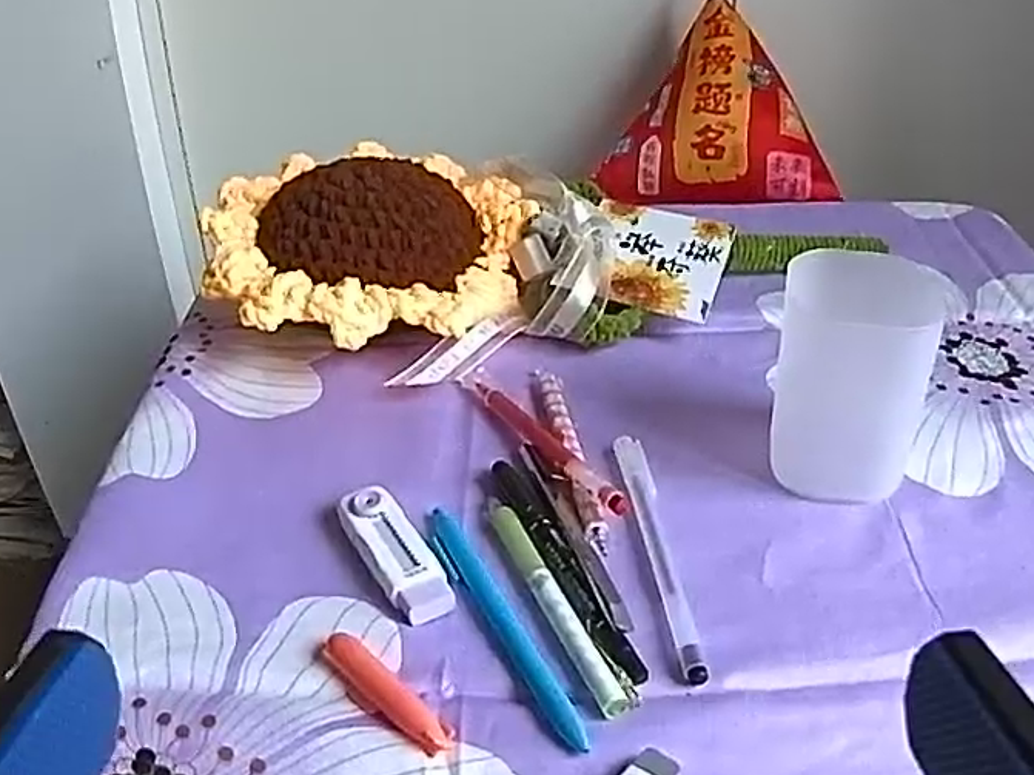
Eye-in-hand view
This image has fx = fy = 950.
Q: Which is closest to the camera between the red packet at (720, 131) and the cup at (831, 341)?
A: The cup
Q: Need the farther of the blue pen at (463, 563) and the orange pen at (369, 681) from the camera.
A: The blue pen
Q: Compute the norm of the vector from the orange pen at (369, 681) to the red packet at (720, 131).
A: About 531 millimetres
